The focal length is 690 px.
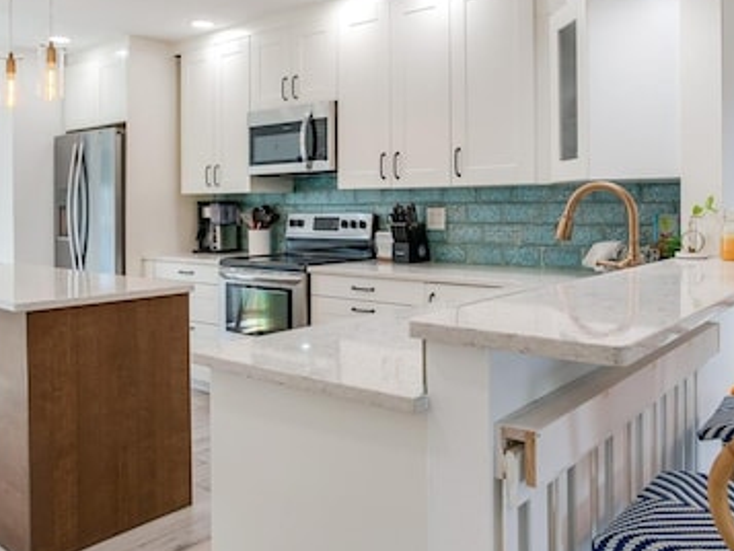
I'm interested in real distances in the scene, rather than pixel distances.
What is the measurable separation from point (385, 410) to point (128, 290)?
1756mm

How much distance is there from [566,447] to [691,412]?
4.04 feet

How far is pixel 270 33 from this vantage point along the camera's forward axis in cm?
432

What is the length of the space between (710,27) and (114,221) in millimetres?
3888

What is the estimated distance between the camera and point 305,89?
13.6ft

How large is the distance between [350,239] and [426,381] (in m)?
3.21

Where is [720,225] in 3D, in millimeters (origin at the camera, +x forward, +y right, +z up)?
(2265, 1191, 171)

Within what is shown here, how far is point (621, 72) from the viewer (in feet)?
8.80

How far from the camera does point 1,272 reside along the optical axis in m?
3.34

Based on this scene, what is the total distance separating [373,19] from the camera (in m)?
3.75

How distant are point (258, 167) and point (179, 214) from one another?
1.04 m

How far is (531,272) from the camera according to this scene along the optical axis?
3.40m

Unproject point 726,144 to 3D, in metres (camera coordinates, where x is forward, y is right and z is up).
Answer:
(2.52, 1.36, 0.49)

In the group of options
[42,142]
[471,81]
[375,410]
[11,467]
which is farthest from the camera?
[42,142]

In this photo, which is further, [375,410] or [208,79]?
[208,79]

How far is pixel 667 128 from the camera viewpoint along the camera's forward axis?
260cm

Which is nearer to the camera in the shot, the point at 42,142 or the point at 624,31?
the point at 624,31

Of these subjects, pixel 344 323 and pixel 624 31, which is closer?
pixel 344 323

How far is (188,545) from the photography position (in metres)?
2.64

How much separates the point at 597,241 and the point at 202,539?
7.22ft

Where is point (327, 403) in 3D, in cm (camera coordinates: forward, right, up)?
(130, -7, -23)

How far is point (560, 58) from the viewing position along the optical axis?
9.86 ft

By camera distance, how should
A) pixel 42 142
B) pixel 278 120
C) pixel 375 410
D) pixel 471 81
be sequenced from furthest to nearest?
pixel 42 142
pixel 278 120
pixel 471 81
pixel 375 410
